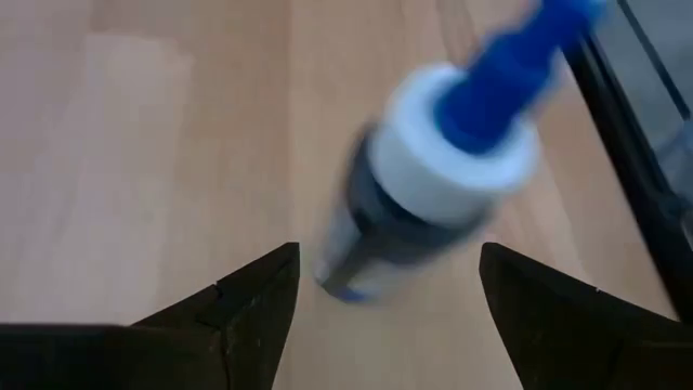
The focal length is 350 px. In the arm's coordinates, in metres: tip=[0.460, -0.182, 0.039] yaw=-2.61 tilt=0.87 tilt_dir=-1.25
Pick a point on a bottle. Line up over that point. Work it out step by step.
Bottle: pixel (446, 157)
Going straight down, the gripper lands at: (381, 259)
Gap right in the picture ≈ -0.006 m (measured parallel to the ground, though from here the point appears right of the landing spot)
Gap up in the picture ≈ 0.000 m
Picture right, in the arm's axes = (cos(yaw), sin(yaw)) = (cos(-2.61), sin(-2.61)) = (-0.862, -0.507)
Picture up, in the arm's axes = (-sin(yaw), cos(yaw)) = (0.507, -0.862)
Move = gap right · picture right + gap up · picture up = -0.006 · (-0.862, -0.507) + 0.000 · (0.507, -0.862) = (0.005, 0.003) m
Target = tip + move = (0.460, -0.182) + (0.005, 0.003) = (0.465, -0.179) m
Distance to move = √(0.005² + 0.003²) = 0.006 m
Lined up to begin with (within 0.02 m)? 0.006 < 0.02, so yes
